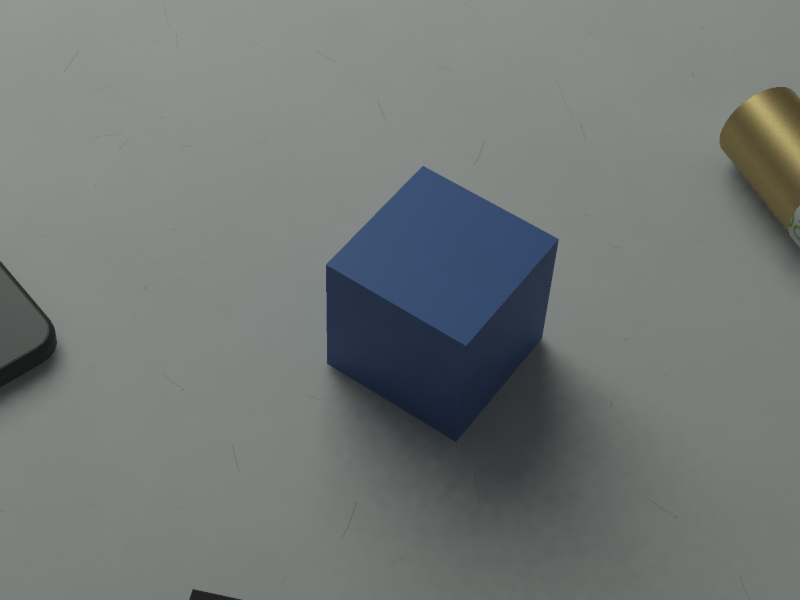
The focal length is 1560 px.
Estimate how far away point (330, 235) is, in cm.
55.4
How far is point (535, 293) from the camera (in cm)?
49.5
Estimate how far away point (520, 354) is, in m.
0.515
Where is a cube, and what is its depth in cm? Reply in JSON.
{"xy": [438, 301], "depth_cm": 47.0}
